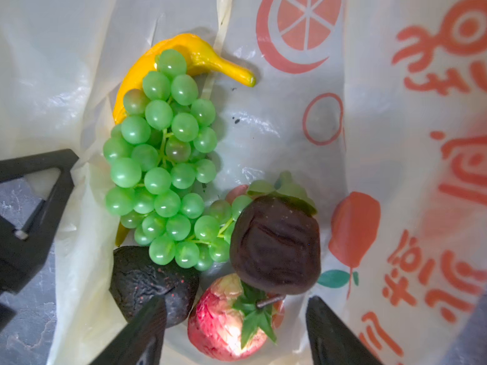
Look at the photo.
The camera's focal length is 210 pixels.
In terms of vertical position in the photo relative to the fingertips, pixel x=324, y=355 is further down.
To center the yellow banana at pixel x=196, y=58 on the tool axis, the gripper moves 3 centimetres to the left and 10 centimetres up.
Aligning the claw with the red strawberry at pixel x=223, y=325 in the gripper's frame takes 1 centimetre to the left and 5 centimetres down.
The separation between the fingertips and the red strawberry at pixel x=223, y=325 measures 5 centimetres.
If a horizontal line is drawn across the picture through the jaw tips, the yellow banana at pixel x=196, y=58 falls above it.
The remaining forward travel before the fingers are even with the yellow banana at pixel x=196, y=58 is 12 centimetres.
